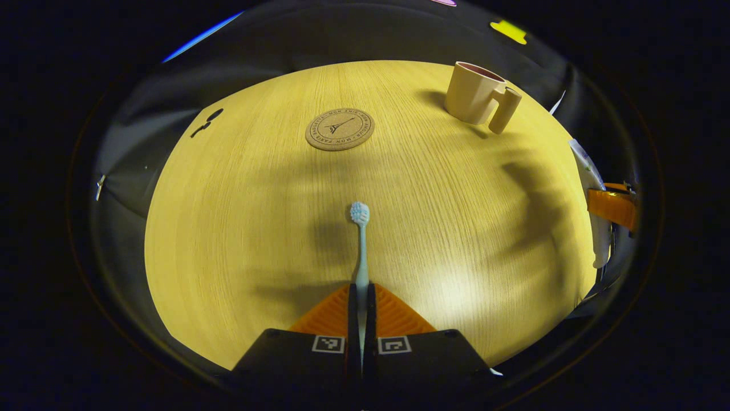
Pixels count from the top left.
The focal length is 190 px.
Q: From the camera's viewpoint, is the surface at 457,170 closer in than the surface at 368,92?
A: Yes.
Q: From the camera's viewpoint, is the surface at 495,143 closer in than the surface at 443,99?
A: Yes.
Q: From the camera's viewpoint, is the surface at 489,327 closer in than the surface at 315,327?
A: No.
